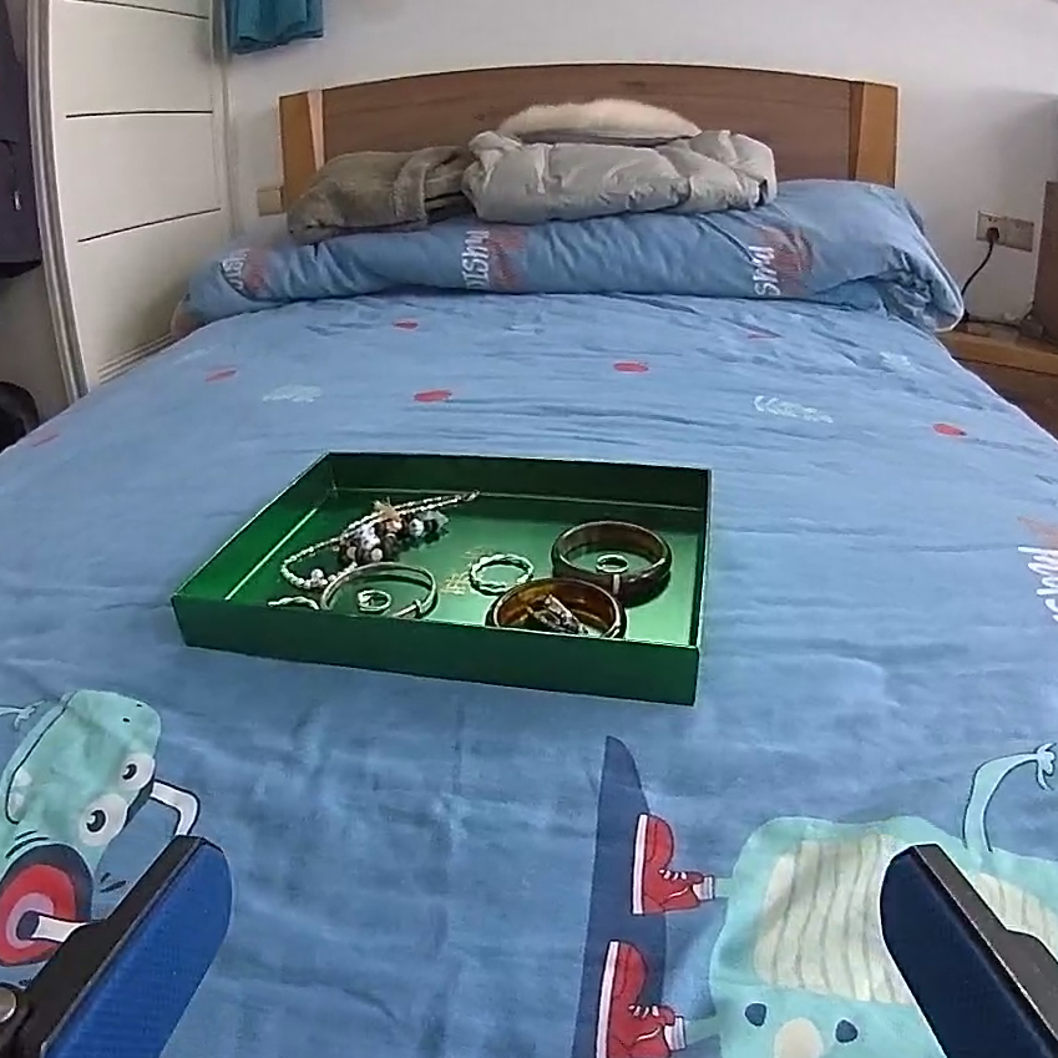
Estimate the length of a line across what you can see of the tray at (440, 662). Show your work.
Actual size ≈ 30.8 cm
Edge pixels: (222, 545), (704, 588)
Size in the image = √((704 - 222)² + (588 - 545)²) = 484 px
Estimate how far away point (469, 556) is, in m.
0.50
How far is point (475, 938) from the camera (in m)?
0.27
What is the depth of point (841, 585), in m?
0.47
